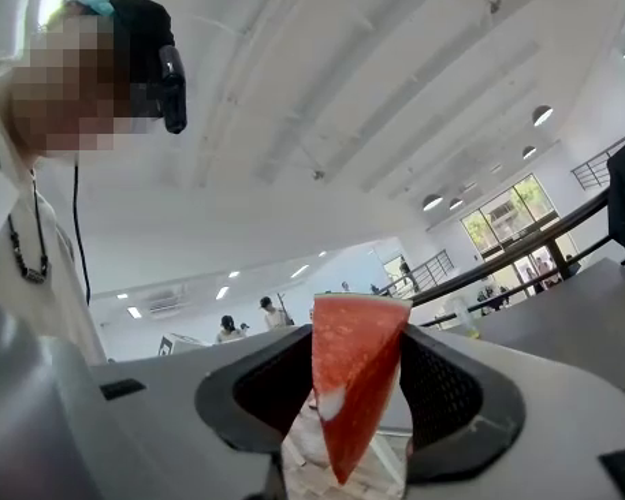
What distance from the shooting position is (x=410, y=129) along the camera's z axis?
3.418 m

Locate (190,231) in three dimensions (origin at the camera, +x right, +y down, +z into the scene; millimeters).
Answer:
(-1608, -214, 2635)

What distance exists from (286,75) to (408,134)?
9.264 ft

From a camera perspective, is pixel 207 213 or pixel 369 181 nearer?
pixel 207 213

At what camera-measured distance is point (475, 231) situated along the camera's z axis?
223.64 inches

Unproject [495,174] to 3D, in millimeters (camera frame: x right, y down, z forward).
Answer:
(5476, -2254, 4444)

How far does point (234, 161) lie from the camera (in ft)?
9.569

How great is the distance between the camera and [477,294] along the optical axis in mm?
5494

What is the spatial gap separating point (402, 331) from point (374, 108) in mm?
3775

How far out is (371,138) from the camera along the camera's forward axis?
3372mm

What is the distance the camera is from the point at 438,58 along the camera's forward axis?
6.606 ft

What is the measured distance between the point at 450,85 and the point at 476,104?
3.157 ft

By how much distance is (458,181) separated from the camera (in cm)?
525.3

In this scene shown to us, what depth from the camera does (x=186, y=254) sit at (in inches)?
99.67

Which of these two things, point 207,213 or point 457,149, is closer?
point 207,213

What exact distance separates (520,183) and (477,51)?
5.003 m

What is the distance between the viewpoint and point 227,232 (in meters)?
2.932

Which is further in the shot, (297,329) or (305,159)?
(305,159)

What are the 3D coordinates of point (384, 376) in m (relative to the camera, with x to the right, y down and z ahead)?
(0.031, 0.059, 0.084)

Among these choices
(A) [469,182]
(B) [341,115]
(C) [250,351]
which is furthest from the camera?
(A) [469,182]

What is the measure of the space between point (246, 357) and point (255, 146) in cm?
324.6

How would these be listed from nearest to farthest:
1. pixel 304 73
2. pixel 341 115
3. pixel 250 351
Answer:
1. pixel 250 351
2. pixel 304 73
3. pixel 341 115

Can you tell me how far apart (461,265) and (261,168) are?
22.073ft
